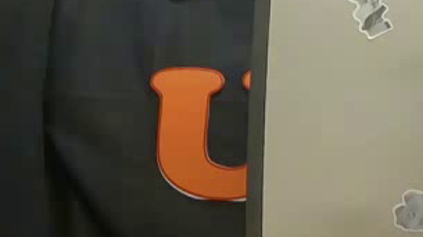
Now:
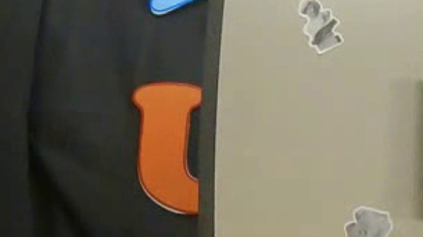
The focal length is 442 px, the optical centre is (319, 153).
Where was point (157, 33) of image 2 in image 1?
[175, 18]
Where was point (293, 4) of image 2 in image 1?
out of view
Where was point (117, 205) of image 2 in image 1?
[135, 193]
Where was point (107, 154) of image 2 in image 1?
[125, 142]
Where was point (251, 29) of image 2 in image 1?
[299, 14]
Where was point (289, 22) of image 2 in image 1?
[338, 8]
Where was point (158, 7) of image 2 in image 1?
out of view
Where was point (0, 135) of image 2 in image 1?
[15, 123]
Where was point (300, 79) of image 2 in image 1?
[351, 64]
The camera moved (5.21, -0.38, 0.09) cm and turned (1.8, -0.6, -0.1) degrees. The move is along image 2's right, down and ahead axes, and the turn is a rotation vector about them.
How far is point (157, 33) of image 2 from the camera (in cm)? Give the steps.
Match in image 1: (175, 18)
Lens distortion: too large to triangulate
Estimated depth ~ 84.2 cm
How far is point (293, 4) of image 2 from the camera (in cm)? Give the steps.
Match in image 1: out of view, so can't triangulate
Estimated depth ~ 40.6 cm
